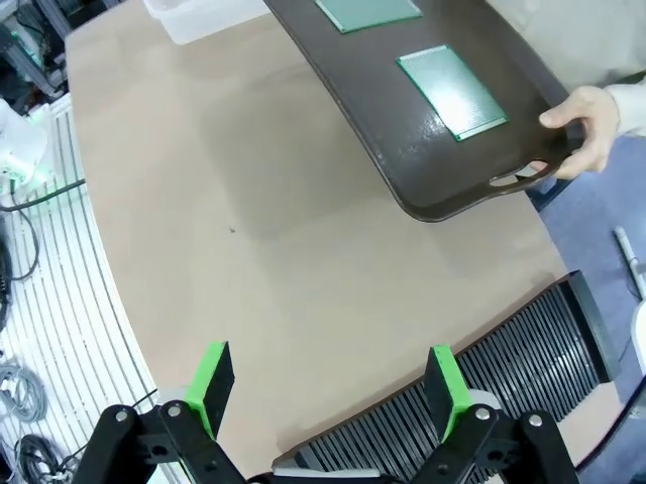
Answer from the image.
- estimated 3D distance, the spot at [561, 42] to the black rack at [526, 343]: 415mm
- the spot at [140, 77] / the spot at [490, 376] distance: 709mm
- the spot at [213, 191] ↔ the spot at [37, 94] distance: 2011mm
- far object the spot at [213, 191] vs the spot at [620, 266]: The spot at [620, 266]
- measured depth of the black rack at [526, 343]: 417mm
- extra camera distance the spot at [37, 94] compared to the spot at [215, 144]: 998mm
